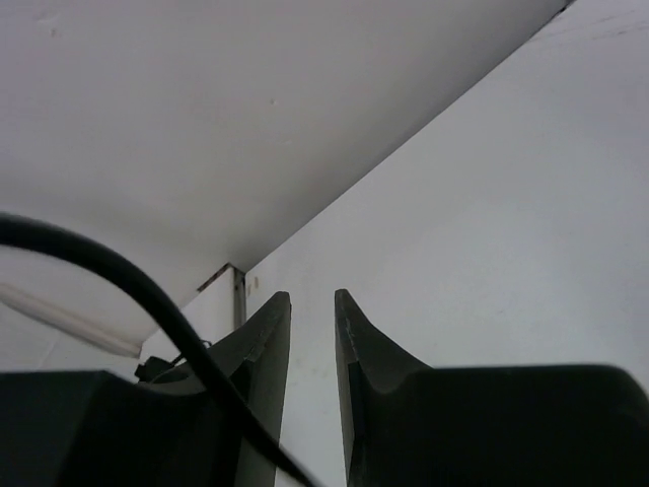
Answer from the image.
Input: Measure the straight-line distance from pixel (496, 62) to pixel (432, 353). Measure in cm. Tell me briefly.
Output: About 53.8 centimeters apart.
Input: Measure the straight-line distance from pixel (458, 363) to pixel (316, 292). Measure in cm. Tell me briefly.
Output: About 23.8 centimeters apart.
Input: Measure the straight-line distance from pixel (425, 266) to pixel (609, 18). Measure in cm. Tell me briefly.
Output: About 36.9 centimeters apart.
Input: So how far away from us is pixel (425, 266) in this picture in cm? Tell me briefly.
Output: Close to 44.7 centimeters.
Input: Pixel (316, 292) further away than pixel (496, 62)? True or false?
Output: False
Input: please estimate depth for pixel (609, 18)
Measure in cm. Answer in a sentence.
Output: Pixel (609, 18) sits about 46.9 centimeters away.
